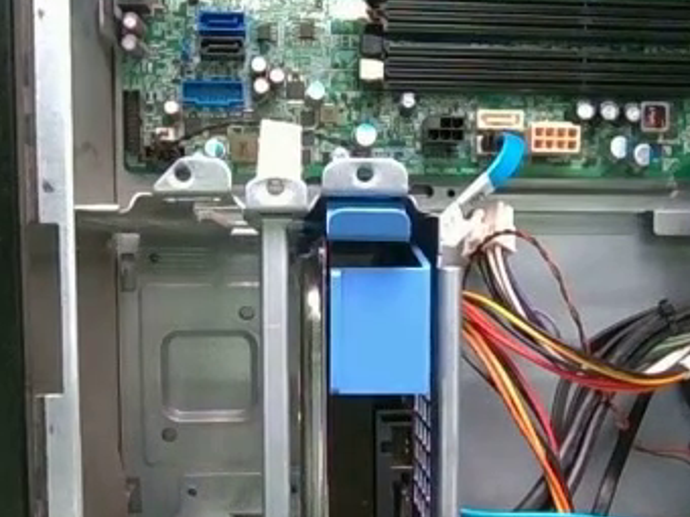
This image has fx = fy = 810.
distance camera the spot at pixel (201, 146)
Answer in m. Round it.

Roughly 0.30m

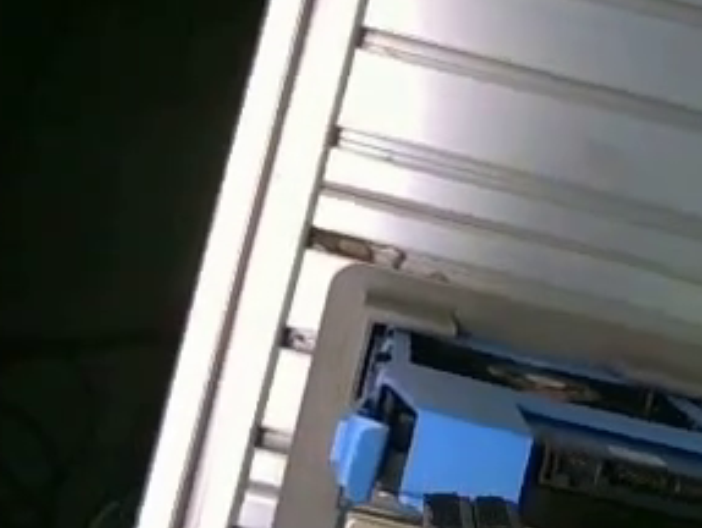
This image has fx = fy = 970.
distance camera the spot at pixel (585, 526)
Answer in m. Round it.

Roughly 0.22m

